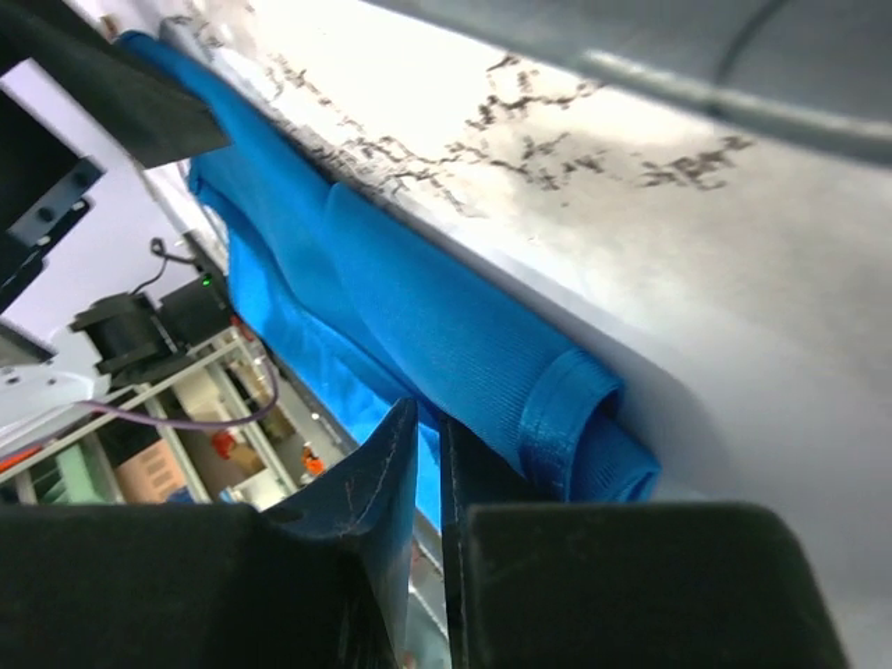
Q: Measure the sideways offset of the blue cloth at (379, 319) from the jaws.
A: Roughly 0.9 cm left.
